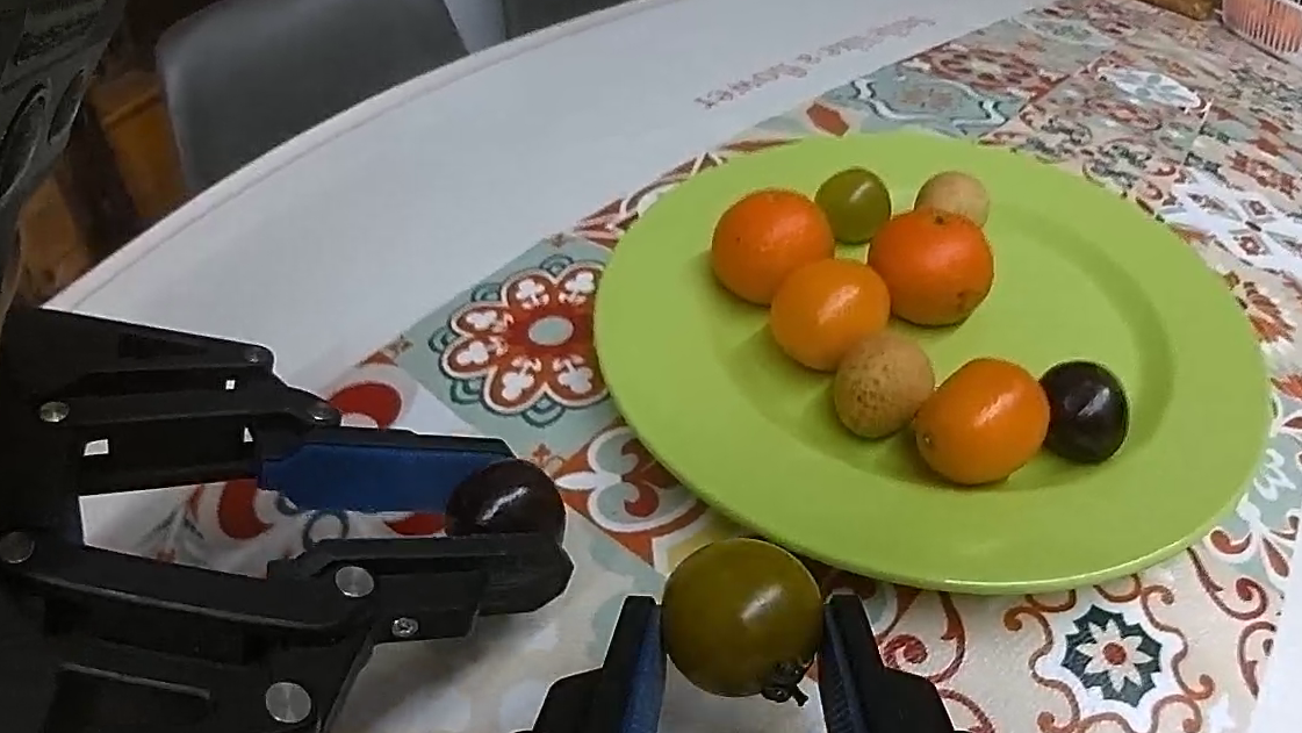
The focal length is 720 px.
To hide the part of the white basket @ x=1268, y=13, which half of the photo should you cover, the right or left?
A. right B. left
Answer: A
In 'from the camera, the tan fruit @ x=882, y=380 is on the ___ of the dark round fruit @ x=1088, y=426', which option is correct, right or left?
A. left B. right
Answer: A
